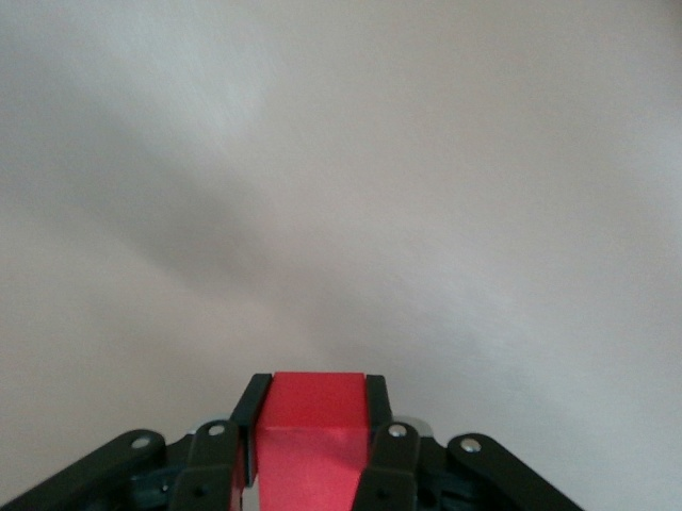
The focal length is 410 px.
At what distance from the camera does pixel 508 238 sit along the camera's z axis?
0.282 metres

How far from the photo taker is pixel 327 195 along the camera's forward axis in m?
0.262

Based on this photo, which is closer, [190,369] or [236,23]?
[236,23]

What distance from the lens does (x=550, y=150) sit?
27.3 cm

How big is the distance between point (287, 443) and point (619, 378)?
29.6 centimetres

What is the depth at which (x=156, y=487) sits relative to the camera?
10.5cm

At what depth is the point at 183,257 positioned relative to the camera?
0.261 m

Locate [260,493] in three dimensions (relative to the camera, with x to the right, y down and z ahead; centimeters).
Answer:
(-2.6, 7.4, 12.9)

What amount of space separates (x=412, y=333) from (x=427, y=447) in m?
0.171

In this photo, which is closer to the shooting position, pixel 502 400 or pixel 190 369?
pixel 190 369

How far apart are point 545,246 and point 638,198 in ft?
0.244

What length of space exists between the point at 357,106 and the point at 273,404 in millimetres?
187

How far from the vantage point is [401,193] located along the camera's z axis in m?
0.266

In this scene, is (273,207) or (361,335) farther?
(361,335)

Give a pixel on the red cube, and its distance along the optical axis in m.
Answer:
[311, 432], 0.125 m

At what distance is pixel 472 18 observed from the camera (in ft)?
0.828

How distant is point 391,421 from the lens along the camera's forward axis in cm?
12.4

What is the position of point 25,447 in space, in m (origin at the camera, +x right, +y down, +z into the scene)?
(-0.213, 0.125, 0.274)
